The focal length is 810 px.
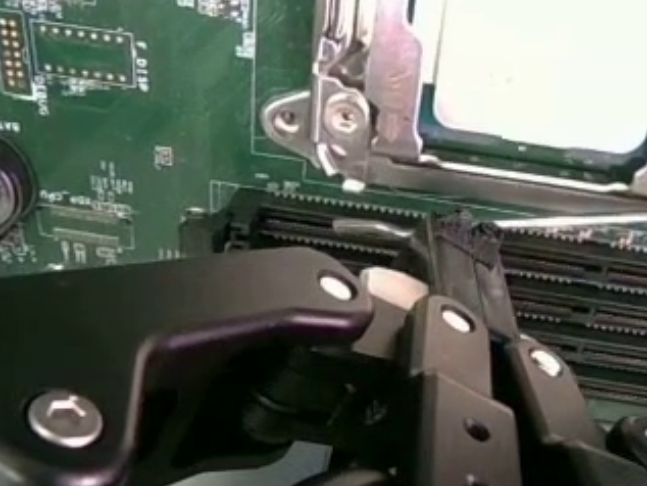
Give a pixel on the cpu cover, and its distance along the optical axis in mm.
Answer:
[350,56], 148 mm

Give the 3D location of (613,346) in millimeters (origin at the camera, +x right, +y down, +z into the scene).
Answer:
(63, 22, 170)

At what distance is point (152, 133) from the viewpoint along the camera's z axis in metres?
0.169

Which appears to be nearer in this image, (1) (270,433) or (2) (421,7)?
(1) (270,433)

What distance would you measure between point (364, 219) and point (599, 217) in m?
0.047

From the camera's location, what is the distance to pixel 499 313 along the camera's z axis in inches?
5.01

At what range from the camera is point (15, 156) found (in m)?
0.176

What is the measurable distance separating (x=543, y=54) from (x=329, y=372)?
0.069 meters

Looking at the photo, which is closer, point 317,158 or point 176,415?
point 176,415

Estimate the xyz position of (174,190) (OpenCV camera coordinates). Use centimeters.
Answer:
(-3.1, -1.1, 17.4)

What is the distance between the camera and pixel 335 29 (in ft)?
0.474

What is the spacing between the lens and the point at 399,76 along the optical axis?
0.146 metres

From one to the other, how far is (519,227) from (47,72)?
9.8 cm

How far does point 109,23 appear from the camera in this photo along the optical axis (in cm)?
15.9

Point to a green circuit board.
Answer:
(103, 72)

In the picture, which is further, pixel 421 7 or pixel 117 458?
pixel 421 7

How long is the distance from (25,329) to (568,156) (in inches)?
4.17

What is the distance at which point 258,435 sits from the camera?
108 millimetres

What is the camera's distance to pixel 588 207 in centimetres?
15.5
